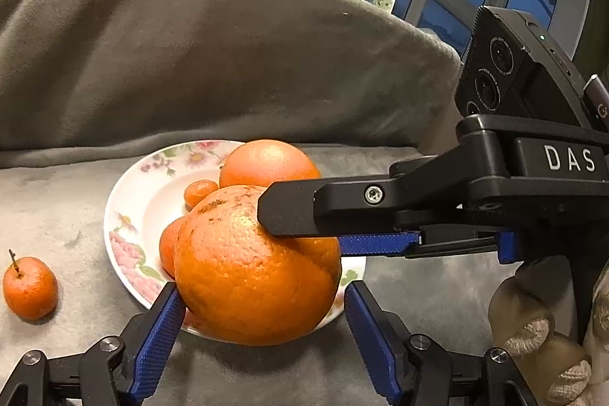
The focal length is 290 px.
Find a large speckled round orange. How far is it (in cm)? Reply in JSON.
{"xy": [256, 288], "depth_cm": 9.0}
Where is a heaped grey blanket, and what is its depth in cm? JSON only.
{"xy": [95, 47], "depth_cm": 18.0}
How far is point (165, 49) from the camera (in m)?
0.20
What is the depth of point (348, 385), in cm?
14.2
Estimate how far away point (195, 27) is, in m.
0.20
